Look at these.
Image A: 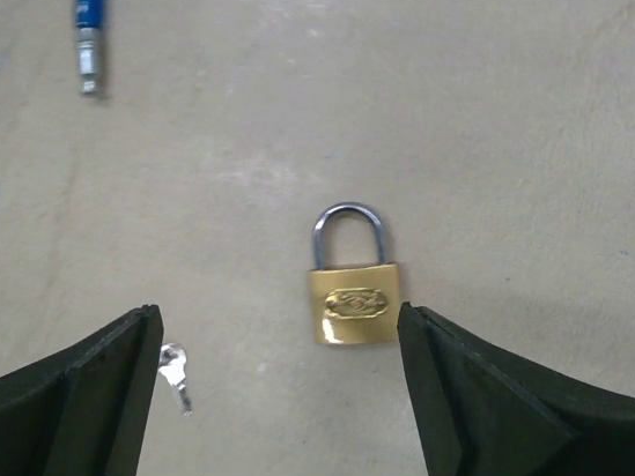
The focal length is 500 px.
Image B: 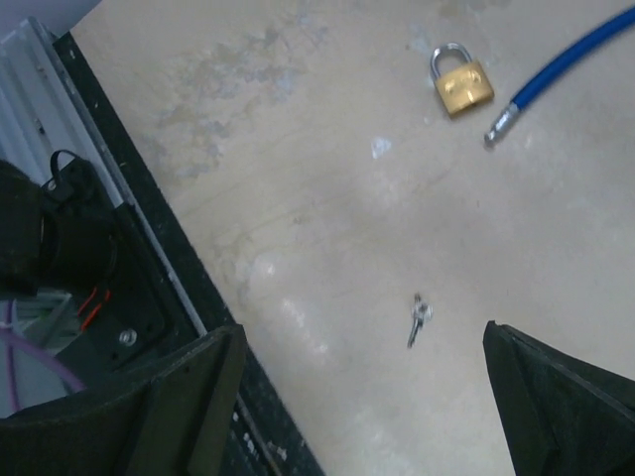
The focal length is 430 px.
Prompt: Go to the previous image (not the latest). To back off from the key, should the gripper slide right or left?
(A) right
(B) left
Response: A

